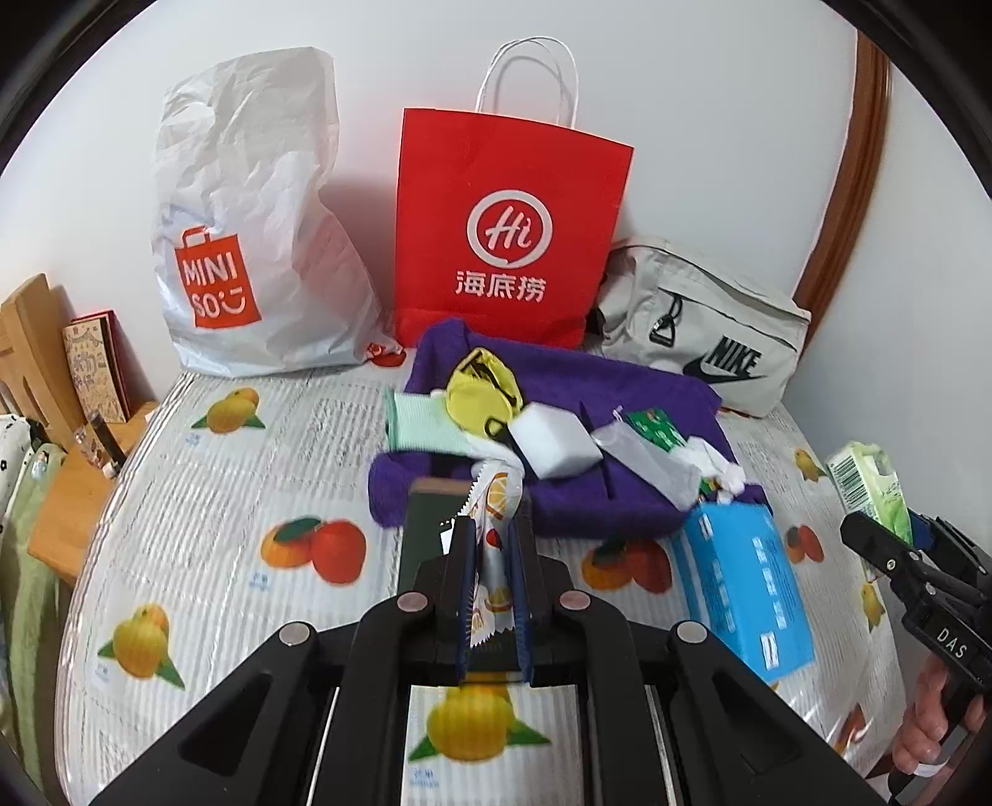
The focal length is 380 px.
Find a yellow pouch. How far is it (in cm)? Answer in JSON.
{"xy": [483, 391], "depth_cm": 29.2}
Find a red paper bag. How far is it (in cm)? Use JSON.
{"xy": [508, 230], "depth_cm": 34.3}
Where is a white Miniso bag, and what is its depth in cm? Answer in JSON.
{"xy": [247, 236], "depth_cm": 22.9}
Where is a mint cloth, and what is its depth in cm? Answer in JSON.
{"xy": [421, 422], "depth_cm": 27.7}
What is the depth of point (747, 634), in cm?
18.8
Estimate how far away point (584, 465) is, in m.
0.319
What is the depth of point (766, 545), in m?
0.237
